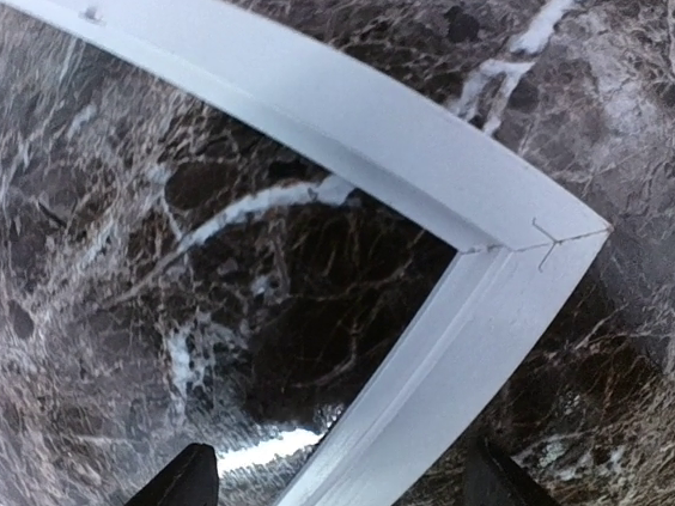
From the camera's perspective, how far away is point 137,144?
0.099 m

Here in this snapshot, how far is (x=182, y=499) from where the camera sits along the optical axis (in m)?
0.069

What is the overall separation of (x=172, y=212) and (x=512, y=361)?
0.088 meters

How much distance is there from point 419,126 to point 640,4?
0.067m

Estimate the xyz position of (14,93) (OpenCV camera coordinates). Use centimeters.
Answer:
(-11.4, -5.7, 10.6)

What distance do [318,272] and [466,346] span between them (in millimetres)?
37

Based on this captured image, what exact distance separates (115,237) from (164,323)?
1.12 inches

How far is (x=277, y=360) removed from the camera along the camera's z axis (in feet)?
0.330

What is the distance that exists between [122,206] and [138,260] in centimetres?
1.6

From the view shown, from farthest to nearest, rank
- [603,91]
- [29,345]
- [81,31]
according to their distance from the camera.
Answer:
[29,345], [81,31], [603,91]

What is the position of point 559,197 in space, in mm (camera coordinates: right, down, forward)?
(43, -11, 72)

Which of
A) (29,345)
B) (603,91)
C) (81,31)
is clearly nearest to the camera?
(603,91)

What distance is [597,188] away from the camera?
0.254 ft

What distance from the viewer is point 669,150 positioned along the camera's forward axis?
0.071 meters

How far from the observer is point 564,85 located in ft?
0.246

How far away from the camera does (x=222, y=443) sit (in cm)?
11.0

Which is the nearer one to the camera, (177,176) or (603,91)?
(603,91)

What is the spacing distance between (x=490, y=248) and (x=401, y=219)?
0.067 ft

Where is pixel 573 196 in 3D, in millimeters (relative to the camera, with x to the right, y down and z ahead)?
(47, -11, 71)

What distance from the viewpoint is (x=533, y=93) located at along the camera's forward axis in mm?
77

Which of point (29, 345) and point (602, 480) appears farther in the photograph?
point (29, 345)

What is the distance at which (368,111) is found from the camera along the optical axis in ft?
0.243
